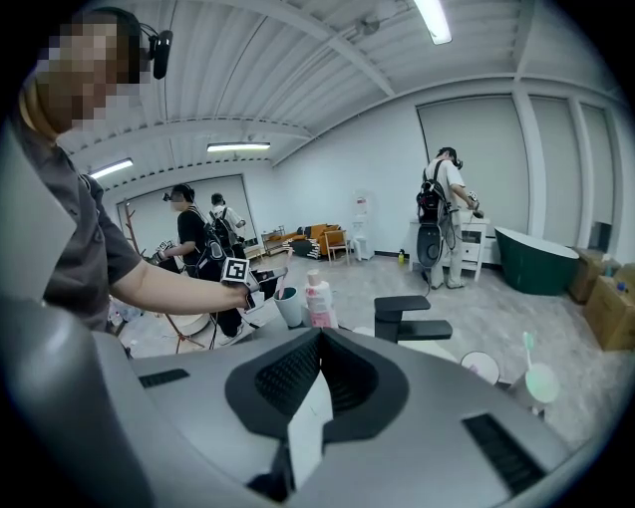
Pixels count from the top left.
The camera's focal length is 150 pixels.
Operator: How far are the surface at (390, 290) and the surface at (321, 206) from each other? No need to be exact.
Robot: A straight line from the surface at (390, 290) to the surface at (321, 206) would be 2.5 metres long.
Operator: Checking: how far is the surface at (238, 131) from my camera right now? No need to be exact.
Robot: The z-distance from the camera to the surface at (238, 131) is 1.9 metres.
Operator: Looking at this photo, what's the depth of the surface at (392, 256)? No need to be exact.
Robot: The picture puts the surface at (392, 256) at a depth of 2.7 metres.
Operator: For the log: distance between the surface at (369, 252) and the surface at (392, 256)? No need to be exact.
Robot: Going straight from the surface at (369, 252) to the surface at (392, 256) covers 0.4 metres.
